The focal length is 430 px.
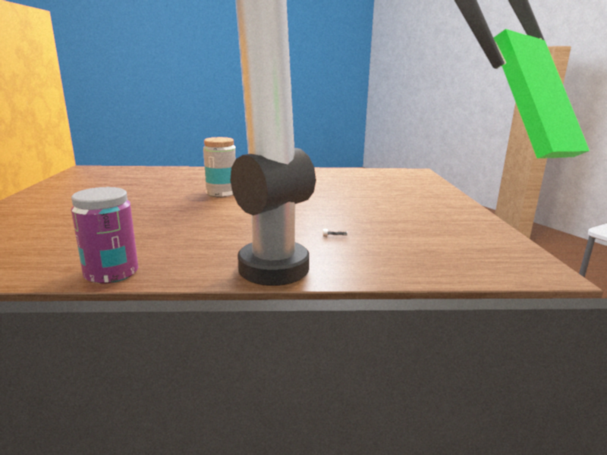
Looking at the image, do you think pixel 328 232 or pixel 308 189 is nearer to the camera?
pixel 308 189

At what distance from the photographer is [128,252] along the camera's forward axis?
68.4cm

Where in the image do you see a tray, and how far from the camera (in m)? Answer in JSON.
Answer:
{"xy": [540, 96], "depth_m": 0.367}

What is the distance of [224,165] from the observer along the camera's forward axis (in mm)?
1105

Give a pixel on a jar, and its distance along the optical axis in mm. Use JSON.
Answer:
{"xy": [218, 165], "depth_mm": 1100}

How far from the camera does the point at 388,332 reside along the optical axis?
0.418m

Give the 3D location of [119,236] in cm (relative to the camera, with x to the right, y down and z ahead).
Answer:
(-28.4, 1.5, 66.3)

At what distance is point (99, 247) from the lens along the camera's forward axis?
0.652 meters

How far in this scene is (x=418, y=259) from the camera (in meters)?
0.788

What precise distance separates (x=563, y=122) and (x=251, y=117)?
1.314 feet

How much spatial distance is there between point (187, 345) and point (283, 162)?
32.3cm

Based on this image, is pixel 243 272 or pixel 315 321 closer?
pixel 315 321

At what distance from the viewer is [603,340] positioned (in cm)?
43.2

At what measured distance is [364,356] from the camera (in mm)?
426

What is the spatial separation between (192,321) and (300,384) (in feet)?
0.417

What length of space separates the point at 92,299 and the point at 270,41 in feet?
1.523

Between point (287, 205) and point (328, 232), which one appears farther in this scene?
point (328, 232)

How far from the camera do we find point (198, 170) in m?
1.426

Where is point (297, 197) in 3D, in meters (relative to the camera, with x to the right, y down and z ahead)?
(-0.010, -0.047, 0.672)
